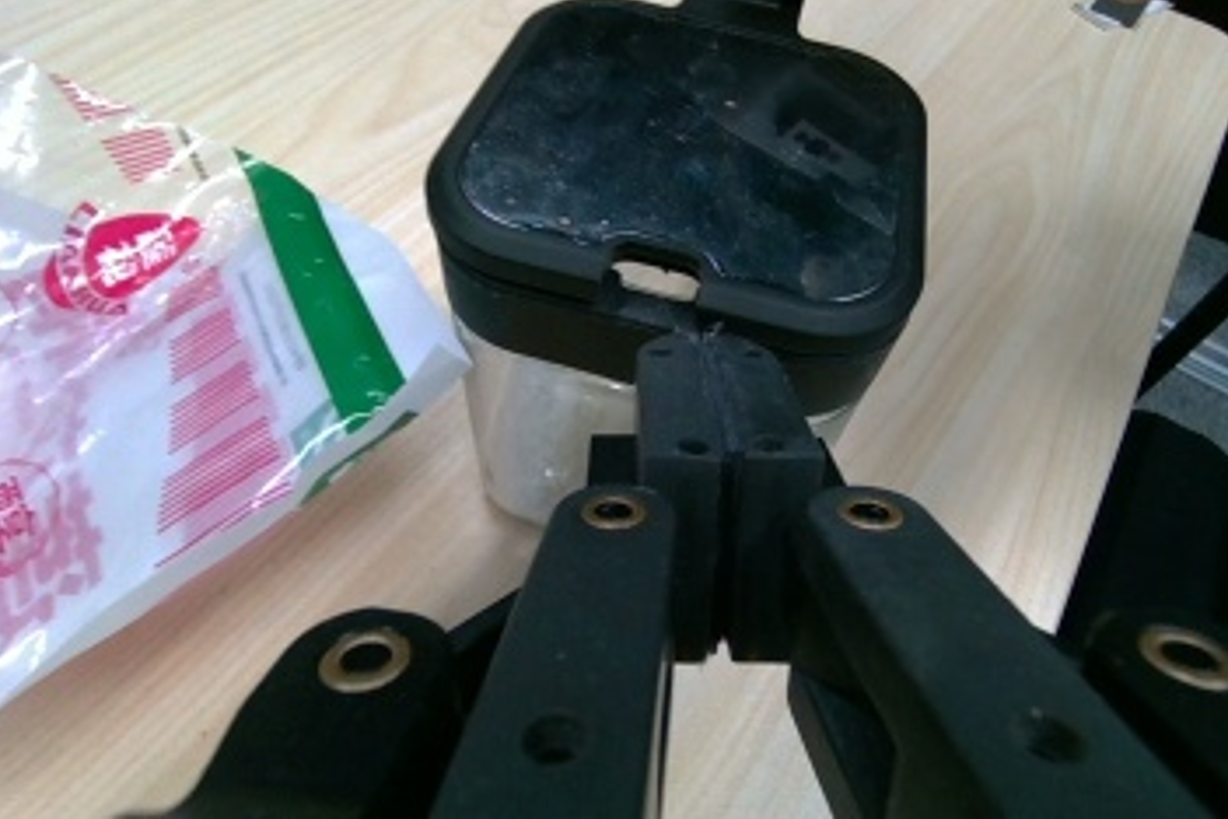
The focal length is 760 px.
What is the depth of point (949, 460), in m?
0.198
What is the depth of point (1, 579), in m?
0.120
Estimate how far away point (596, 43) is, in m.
0.133
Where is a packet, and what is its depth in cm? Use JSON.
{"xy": [180, 337], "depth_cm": 13.4}
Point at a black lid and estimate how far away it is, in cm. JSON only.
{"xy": [680, 141], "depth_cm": 12.2}
